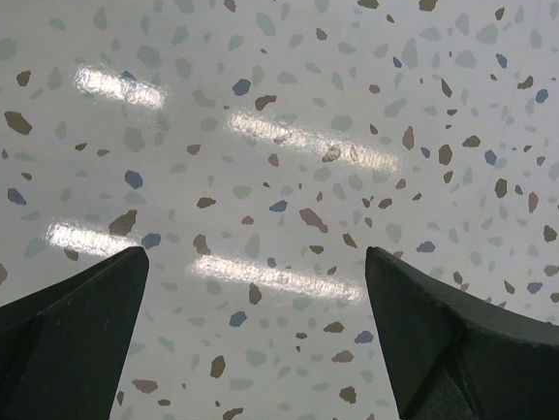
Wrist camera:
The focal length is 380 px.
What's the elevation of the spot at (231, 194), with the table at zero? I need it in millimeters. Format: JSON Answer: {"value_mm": 0}
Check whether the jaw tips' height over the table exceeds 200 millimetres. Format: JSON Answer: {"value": false}
